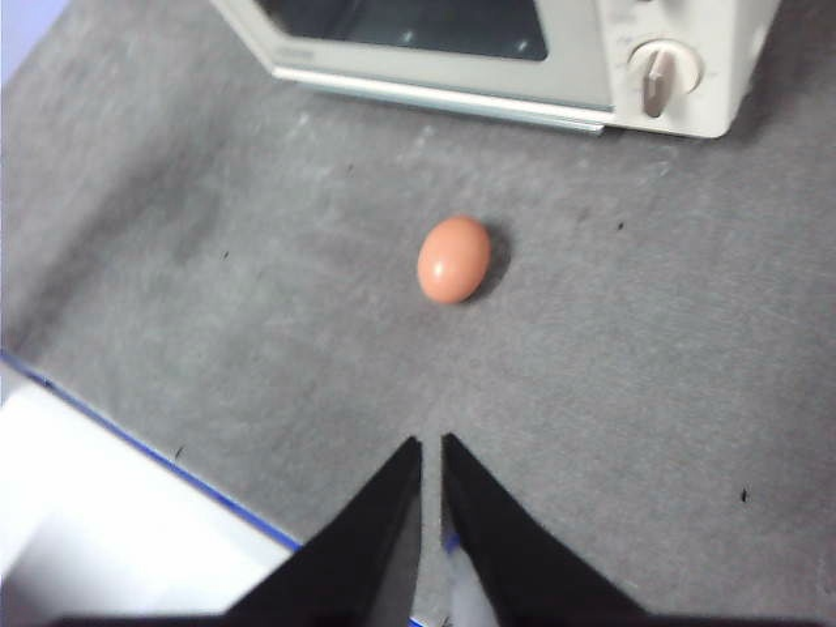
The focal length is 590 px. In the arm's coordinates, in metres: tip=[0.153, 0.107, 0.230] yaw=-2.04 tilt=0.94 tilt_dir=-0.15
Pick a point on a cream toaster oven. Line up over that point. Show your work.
Cream toaster oven: at (662, 65)
Where the gripper would land: (591, 561)
Error right in the picture ≈ 0.075 m
Error up in the picture ≈ 0.213 m
Picture right, in the arm's axes = (cos(yaw), sin(yaw)) = (cos(-2.04), sin(-2.04)) = (-0.452, -0.892)
Picture up, in the arm's axes = (-sin(yaw), cos(yaw)) = (0.892, -0.452)
Move = error right × picture right + error up × picture up = 0.075 × (-0.452, -0.892) + 0.213 × (0.892, -0.452) = (0.156, -0.163) m
New position = tip + move = (0.153, 0.107) + (0.156, -0.163) = (0.309, -0.056) m
Distance to move = √(0.156² + (-0.163)²) = 0.226 m
Lined up already (within 0.02 m)? 0.226 ≥ 0.02, so no
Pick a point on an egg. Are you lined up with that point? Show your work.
Egg: at (453, 255)
Where the gripper would land: (591, 561)
Error right in the picture ≈ -0.053 m
Error up in the picture ≈ 0.167 m
Picture right, in the arm's axes = (cos(yaw), sin(yaw)) = (cos(-2.04), sin(-2.04)) = (-0.452, -0.892)
Picture up, in the arm's axes = (-sin(yaw), cos(yaw)) = (0.892, -0.452)
Move = error right × picture right + error up × picture up = -0.053 × (-0.452, -0.892) + 0.167 × (0.892, -0.452) = (0.173, -0.028) m
New position = tip + move = (0.153, 0.107) + (0.173, -0.028) = (0.326, 0.079) m
Distance to move = √(0.173² + (-0.028)²) = 0.175 m
Lined up (within 0.02 m)? 0.175 ≥ 0.02, so no
